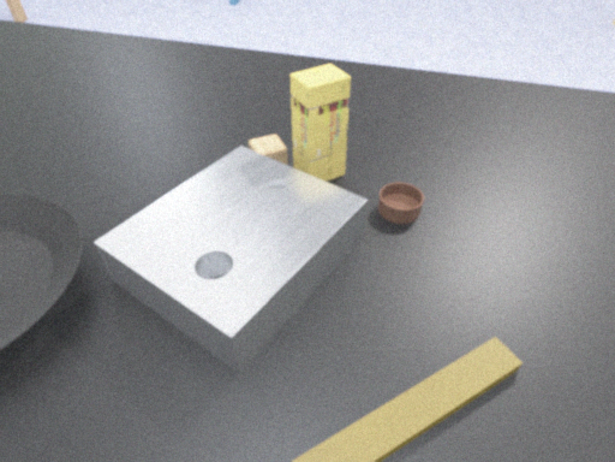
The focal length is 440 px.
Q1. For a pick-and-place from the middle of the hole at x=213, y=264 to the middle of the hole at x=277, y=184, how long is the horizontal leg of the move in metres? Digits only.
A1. 0.090

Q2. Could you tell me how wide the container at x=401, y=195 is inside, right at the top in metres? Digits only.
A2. 0.034

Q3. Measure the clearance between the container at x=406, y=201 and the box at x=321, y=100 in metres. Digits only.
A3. 0.048

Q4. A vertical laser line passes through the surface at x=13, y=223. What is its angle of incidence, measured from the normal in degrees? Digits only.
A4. 34

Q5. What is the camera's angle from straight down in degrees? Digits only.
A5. 47

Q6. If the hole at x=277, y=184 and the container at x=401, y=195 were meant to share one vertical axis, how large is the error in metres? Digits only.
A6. 0.102

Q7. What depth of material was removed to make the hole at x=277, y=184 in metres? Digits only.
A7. 0.005

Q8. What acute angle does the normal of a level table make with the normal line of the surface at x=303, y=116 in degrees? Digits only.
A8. 90

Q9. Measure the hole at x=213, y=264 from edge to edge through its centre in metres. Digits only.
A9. 0.025

